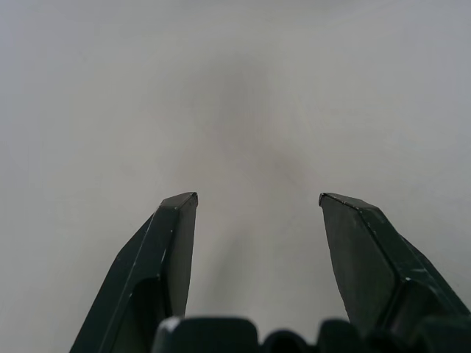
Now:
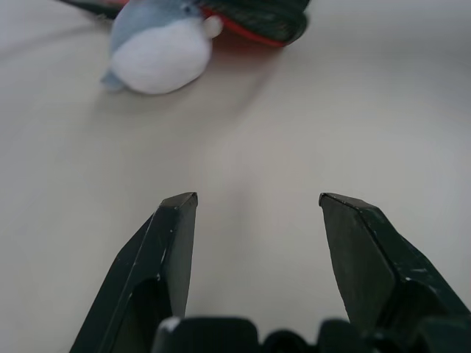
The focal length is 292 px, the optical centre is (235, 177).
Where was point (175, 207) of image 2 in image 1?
on the gripper
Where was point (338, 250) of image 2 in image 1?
on the gripper
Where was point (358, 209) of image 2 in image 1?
on the gripper
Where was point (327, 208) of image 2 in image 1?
on the gripper
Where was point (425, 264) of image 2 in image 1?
on the gripper
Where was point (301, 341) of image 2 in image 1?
on the gripper
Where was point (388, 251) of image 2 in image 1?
on the gripper
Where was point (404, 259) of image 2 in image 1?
on the gripper
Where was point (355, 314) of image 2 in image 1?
on the gripper
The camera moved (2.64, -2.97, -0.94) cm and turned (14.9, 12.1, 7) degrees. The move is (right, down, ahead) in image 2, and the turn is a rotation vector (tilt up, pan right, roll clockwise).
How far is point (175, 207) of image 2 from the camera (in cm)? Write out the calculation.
Same point in image 1: it moves with the camera, so can't triangulate
Depth ≈ 7.8 cm
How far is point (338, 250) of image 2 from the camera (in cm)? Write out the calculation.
Same point in image 1: it moves with the camera, so can't triangulate
Depth ≈ 8.9 cm
